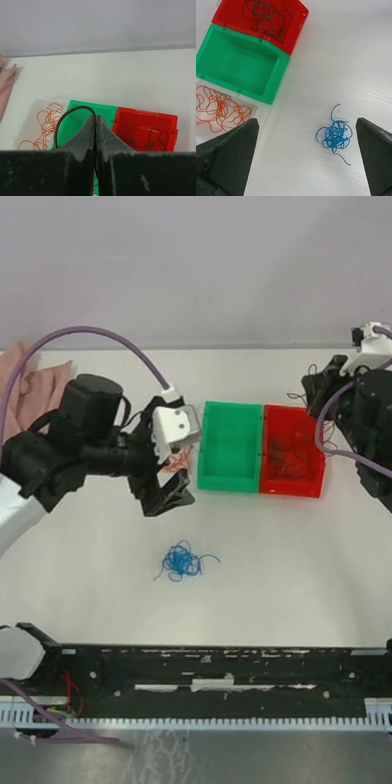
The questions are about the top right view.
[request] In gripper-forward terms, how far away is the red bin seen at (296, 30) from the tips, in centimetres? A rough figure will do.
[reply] 30 cm.
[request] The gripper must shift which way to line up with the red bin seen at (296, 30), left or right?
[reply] Left.
